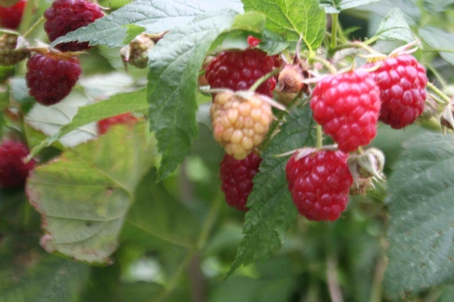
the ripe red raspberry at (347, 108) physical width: 0.8 in
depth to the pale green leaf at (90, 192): 10.8 in
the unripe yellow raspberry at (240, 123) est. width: 0.7 in
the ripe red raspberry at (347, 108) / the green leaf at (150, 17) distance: 2.6 in
